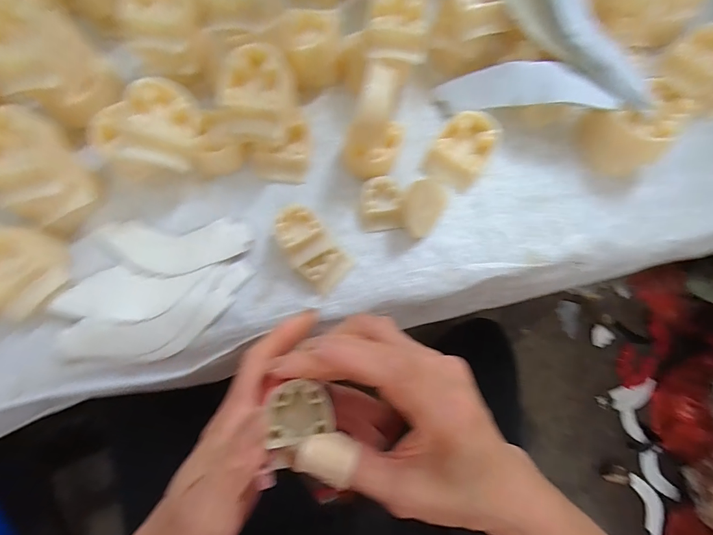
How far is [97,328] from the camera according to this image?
258 millimetres

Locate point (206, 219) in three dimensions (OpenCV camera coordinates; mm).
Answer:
(-120, -39, 288)

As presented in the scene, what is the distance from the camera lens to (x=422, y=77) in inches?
13.27

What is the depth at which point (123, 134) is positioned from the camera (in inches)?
10.49

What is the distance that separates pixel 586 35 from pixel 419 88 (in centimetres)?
13.4

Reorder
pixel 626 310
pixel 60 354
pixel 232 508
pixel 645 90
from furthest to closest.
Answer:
pixel 626 310 → pixel 645 90 → pixel 60 354 → pixel 232 508

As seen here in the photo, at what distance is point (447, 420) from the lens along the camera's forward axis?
5.67 inches

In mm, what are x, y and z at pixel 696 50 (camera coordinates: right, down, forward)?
(291, -185, 309)

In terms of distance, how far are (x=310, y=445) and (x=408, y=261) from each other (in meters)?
0.17

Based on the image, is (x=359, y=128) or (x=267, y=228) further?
(x=267, y=228)

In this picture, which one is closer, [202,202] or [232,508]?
[232,508]

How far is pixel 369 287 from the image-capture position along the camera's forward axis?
0.28 m

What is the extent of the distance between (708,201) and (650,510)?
0.96m

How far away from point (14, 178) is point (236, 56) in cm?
17.5

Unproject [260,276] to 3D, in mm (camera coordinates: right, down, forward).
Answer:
(-74, 7, 281)

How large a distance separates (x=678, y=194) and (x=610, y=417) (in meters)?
0.86

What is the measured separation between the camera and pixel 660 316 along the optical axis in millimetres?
976

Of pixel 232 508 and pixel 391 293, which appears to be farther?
pixel 391 293

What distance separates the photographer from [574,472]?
88.7 cm

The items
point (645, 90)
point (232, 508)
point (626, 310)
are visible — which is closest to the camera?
point (232, 508)

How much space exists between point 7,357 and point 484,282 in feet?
1.17

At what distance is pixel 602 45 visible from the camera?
281 millimetres

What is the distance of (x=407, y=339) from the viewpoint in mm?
192
